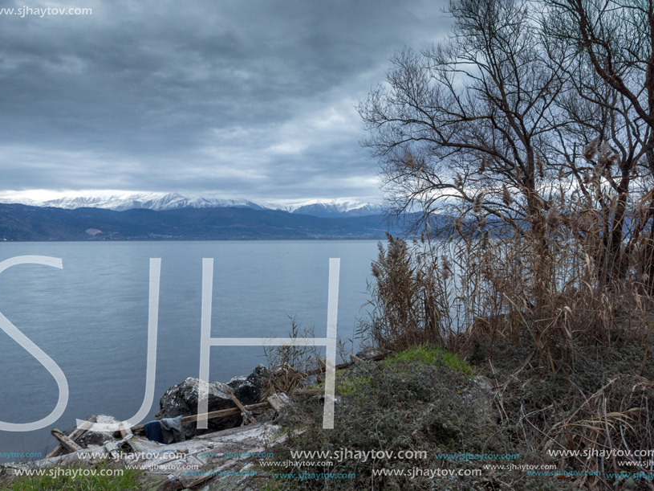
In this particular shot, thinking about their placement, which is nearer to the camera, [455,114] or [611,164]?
[611,164]

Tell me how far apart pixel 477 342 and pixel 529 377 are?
1028mm

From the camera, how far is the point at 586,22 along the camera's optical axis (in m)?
7.61

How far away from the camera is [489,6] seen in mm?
10343

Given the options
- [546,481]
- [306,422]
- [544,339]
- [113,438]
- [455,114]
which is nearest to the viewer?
[546,481]

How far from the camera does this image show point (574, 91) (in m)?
11.9

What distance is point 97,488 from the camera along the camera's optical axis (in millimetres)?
3020

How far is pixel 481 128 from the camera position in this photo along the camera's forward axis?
40.3 feet

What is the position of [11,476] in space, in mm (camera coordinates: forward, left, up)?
(3352, 2430, -1784)

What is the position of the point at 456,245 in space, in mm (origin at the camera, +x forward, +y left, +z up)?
(5812, -1812, -1)

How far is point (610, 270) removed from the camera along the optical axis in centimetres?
489

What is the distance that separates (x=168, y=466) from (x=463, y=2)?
11.7m

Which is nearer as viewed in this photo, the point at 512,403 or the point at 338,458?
the point at 338,458

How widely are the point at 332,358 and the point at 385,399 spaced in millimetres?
3683

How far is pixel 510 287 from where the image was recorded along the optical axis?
5.03 meters

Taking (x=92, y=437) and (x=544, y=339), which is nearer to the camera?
(x=544, y=339)

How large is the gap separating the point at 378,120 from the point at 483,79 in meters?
3.03

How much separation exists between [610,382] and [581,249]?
5.60ft

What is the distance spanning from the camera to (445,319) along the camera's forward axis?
608 centimetres

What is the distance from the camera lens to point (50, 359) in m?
13.9

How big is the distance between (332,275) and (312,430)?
211 centimetres

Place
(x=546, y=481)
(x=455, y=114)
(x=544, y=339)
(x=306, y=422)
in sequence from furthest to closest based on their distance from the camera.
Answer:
1. (x=455, y=114)
2. (x=544, y=339)
3. (x=306, y=422)
4. (x=546, y=481)

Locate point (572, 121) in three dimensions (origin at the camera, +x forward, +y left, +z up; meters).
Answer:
(11.15, -6.62, 3.33)
